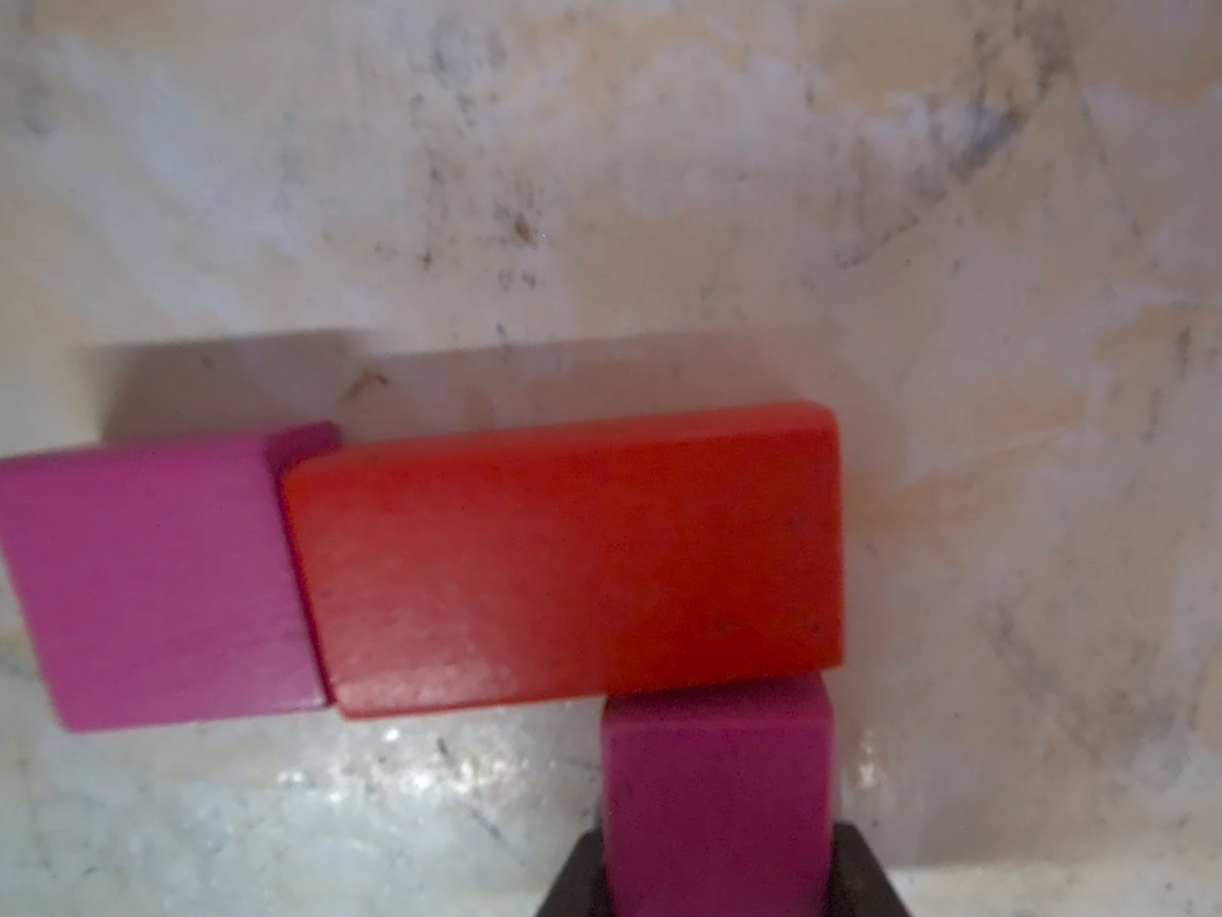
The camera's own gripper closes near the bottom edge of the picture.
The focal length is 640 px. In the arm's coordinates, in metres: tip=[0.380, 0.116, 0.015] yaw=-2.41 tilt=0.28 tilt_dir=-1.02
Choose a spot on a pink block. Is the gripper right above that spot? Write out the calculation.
Pink block: at (715, 758)
Where the gripper would land: (712, 885)
Gap right in the picture ~ -0.001 m
Gap up in the picture ~ 0.026 m
Picture right, in the arm's axes = (cos(yaw), sin(yaw)) = (cos(-2.41), sin(-2.41)) = (-0.744, -0.668)
Picture up, in the arm's axes = (-sin(yaw), cos(yaw)) = (0.668, -0.744)
Move = gap right * picture right + gap up * picture up = -0.001 * (-0.744, -0.668) + 0.026 * (0.668, -0.744) = (0.018, -0.019) m
Target = tip + move = (0.380, 0.116) + (0.018, -0.019) = (0.398, 0.097) m
Distance to move = sqrt(0.018**2 + (-0.019)**2) = 0.026 m
Lined up (within 0.02 m)? 0.026 >= 0.02, so no
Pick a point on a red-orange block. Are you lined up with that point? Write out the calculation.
Red-orange block: at (620, 555)
Where the gripper would land: (712, 885)
Gap right in the picture ~ -0.011 m
Gap up in the picture ~ 0.049 m
Picture right, in the arm's axes = (cos(yaw), sin(yaw)) = (cos(-2.41), sin(-2.41)) = (-0.744, -0.668)
Picture up, in the arm's axes = (-sin(yaw), cos(yaw)) = (0.668, -0.744)
Move = gap right * picture right + gap up * picture up = -0.011 * (-0.744, -0.668) + 0.049 * (0.668, -0.744) = (0.041, -0.029) m
Target = tip + move = (0.380, 0.116) + (0.041, -0.029) = (0.421, 0.087) m
Distance to move = sqrt(0.041**2 + (-0.029)**2) = 0.050 m
Lined up (within 0.02 m)? 0.050 >= 0.02, so no
